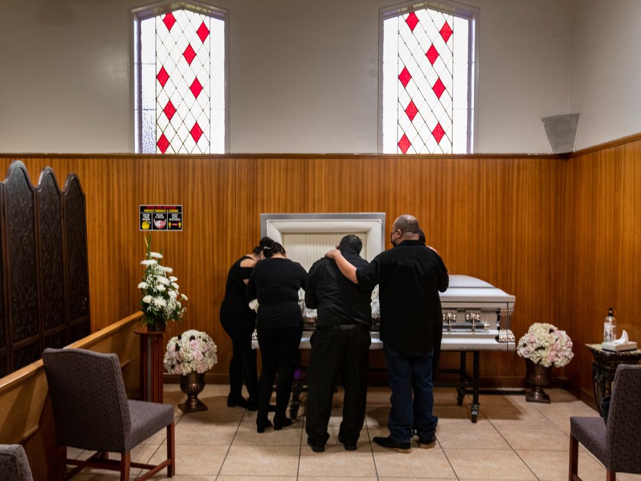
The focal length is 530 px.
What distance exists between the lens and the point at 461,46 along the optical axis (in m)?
5.19

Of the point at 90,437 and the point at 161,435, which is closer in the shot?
the point at 90,437

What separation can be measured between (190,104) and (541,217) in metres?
3.59

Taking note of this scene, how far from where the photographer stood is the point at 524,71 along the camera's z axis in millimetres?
5003

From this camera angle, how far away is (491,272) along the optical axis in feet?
16.2

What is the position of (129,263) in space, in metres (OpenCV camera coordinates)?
(-1.81, 0.22, 5.03)

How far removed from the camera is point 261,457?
3.41m

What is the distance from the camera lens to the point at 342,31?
5.06 m

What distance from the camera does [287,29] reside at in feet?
16.6

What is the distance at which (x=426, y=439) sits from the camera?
11.6 ft

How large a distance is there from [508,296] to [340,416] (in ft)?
5.24

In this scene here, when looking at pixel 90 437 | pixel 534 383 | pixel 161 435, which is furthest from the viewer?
pixel 534 383

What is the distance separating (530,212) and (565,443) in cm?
213

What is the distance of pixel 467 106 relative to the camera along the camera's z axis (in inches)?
204

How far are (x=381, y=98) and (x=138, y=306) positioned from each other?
306cm

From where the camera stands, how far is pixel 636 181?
3850 mm

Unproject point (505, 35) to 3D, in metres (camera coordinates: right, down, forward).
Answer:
(1.77, -1.97, 5.01)

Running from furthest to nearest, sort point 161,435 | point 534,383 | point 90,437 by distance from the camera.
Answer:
point 534,383 > point 161,435 > point 90,437

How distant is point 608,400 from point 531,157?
2664mm

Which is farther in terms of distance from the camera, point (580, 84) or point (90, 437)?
point (580, 84)

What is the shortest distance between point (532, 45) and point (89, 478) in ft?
16.6

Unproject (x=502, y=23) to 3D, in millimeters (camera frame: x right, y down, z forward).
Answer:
(1748, -2080, 5015)
